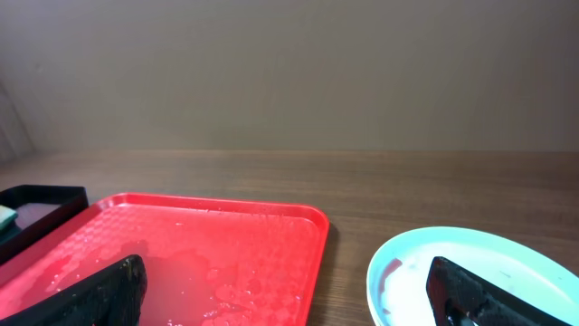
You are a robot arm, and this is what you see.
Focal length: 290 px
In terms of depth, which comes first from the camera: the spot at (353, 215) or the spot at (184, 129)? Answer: spot at (353, 215)
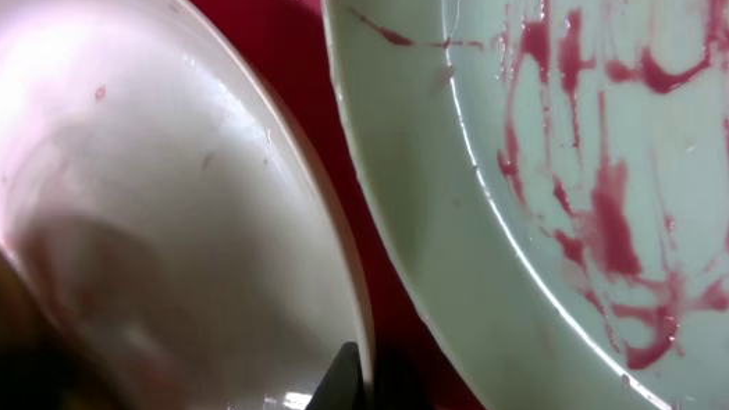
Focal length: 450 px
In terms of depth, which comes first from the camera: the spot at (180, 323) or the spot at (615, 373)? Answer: spot at (615, 373)
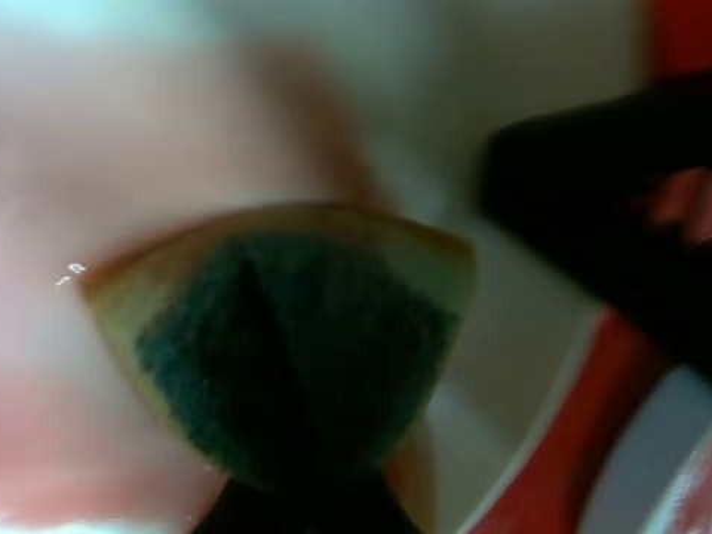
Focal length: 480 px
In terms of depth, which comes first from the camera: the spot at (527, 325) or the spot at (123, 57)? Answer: spot at (123, 57)
